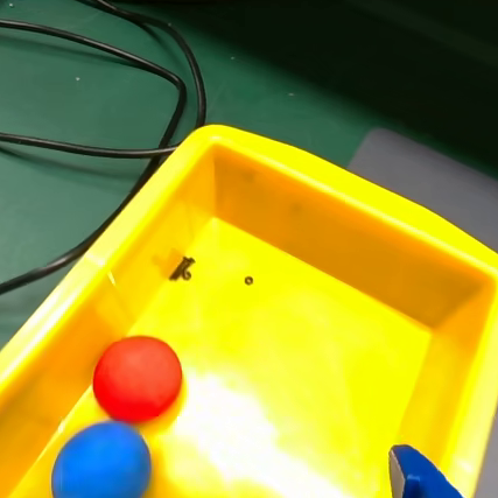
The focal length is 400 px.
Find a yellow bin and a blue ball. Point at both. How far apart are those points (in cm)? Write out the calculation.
Yellow bin: pixel (338, 327), depth ≈ 23.4 cm
Blue ball: pixel (103, 467), depth ≈ 16.5 cm
Difference in the image plane ≈ 11.7 cm
Depth difference = 23.4 - 16.5 = 6.9 cm
Total distance = √(difference in the image plane² + depth difference²) = √(11.7² + 6.9²) = 13.6 cm
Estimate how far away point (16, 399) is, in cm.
15.9
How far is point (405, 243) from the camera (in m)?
0.203
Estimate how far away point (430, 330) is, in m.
0.236
